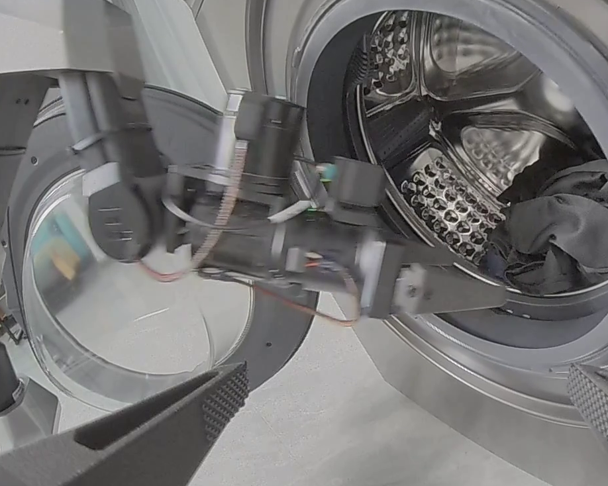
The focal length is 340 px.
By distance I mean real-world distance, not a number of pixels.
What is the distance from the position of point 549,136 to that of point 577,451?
0.40 metres

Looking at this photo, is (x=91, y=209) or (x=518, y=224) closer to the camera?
(x=91, y=209)

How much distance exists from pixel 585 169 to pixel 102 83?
0.45 metres

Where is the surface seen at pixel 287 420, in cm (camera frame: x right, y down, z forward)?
(-5.1, 40.3, 76.4)

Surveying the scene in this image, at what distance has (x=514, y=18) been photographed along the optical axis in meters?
0.11

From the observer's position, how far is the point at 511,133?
0.43 m

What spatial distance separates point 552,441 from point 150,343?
0.52 metres

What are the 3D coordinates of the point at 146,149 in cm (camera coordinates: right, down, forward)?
(-11.5, -6.3, 23.9)

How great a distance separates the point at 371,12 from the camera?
0.563 feet

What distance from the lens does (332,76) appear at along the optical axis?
0.27 meters

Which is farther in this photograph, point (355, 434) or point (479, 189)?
point (355, 434)

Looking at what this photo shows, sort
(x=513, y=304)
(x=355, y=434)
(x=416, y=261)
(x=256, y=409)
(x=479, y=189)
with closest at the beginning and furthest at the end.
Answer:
(x=416, y=261) → (x=513, y=304) → (x=479, y=189) → (x=355, y=434) → (x=256, y=409)

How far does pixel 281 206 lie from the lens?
0.23 m

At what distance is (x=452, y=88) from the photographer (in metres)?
0.47

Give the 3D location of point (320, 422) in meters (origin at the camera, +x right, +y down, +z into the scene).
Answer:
(0.020, 0.386, 0.715)

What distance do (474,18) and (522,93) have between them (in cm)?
34.0

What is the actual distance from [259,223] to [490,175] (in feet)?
1.42

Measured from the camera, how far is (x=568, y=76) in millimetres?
104

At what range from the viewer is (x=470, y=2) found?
120 millimetres

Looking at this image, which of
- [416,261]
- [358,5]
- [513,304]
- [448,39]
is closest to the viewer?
[358,5]

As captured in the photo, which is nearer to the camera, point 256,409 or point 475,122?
point 475,122

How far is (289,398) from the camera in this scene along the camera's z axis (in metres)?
0.82

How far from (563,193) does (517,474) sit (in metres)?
0.44
